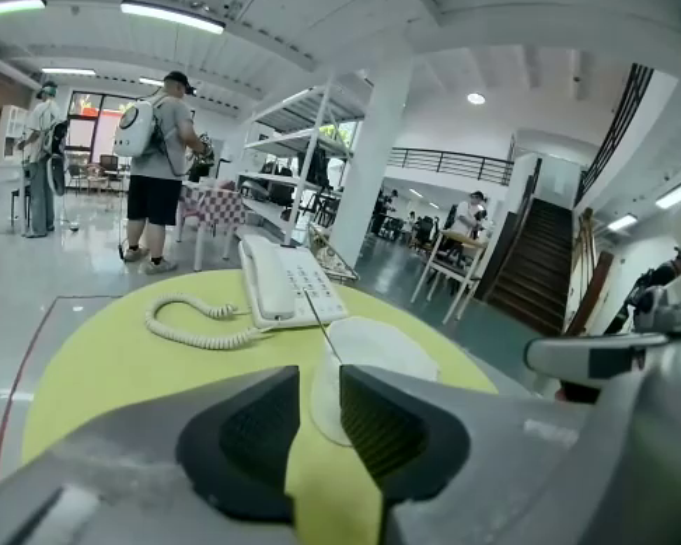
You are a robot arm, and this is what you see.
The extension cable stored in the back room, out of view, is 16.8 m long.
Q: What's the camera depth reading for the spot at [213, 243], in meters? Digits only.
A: 2.42
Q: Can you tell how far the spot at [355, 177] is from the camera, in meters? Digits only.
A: 1.76
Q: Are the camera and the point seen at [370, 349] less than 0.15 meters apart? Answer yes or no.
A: No.
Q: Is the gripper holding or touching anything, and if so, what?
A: It seems to have a thin, dark, stick-like object between its jaws, but it's hard to be sure whether it's gripping it.
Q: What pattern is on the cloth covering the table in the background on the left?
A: It has a red and white checked pattern.
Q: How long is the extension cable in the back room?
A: 16.8 m
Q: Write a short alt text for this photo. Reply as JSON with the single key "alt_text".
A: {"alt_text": "Wide-angle view past a gripper of a round yellow tabletop with a white corded phone, in a large white hall with people and a staircase."}
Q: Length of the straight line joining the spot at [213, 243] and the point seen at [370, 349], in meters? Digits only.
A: 2.81
